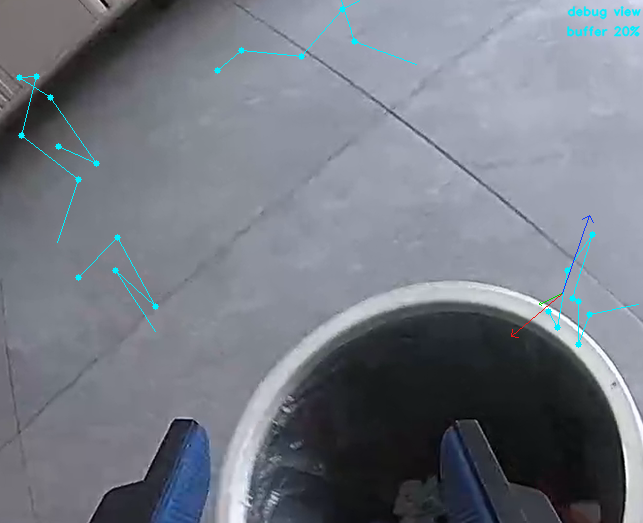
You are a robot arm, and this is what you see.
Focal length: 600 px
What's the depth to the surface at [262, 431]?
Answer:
0.370 meters
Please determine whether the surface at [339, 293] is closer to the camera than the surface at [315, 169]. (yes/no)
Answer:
yes
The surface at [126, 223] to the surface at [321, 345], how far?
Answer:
0.761 meters
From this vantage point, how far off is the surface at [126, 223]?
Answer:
1.039 meters
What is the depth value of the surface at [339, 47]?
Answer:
1.027 meters
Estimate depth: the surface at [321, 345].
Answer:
0.376 meters
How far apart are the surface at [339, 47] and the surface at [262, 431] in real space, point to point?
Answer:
0.825 meters
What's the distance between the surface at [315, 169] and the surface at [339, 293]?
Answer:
0.228 meters
